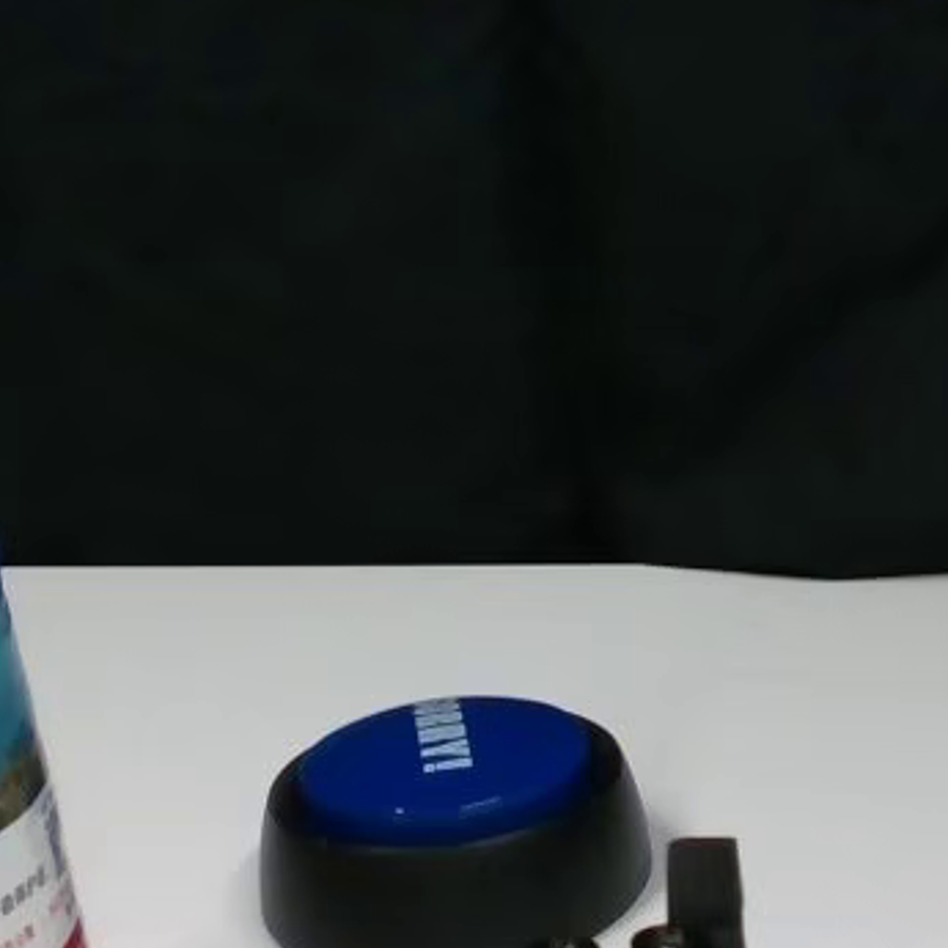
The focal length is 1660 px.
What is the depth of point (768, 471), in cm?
57.0
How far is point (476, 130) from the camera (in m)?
0.562
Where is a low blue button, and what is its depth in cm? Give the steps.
Pixel: (443, 770)
Edges: (298, 772), (586, 772)
Span in the image = 586 - 298 = 288 px
True span: about 6.4 cm
Depth = focal length * true span / span in the image = 1660 * 6.4 / 288 = 36.9 cm
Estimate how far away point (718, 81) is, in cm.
52.4
